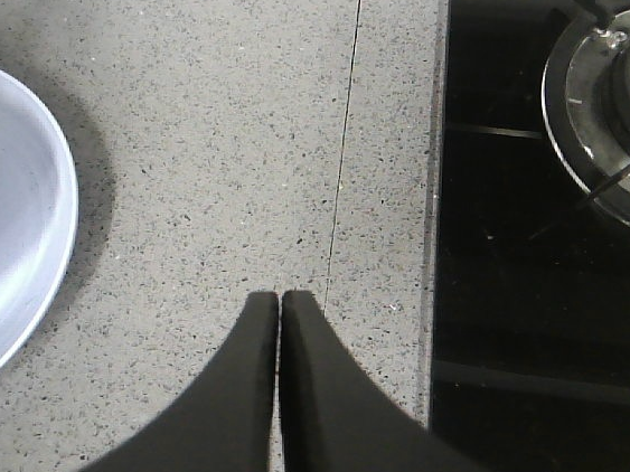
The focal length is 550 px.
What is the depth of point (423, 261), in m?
0.319
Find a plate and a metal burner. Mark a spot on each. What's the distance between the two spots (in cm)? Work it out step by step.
Plate: pixel (26, 224), depth ≈ 32.7 cm
Metal burner: pixel (601, 111), depth ≈ 33.3 cm
Gap in the image plane ≈ 34.9 cm
Depth gap = 33.3 - 32.7 = 0.6 cm
Total distance = sqrt(gap in the image plane^2 + depth gap^2) = sqrt(34.9^2 + 0.6^2) = 34.9 cm
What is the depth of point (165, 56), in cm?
37.7
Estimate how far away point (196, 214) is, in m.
0.335
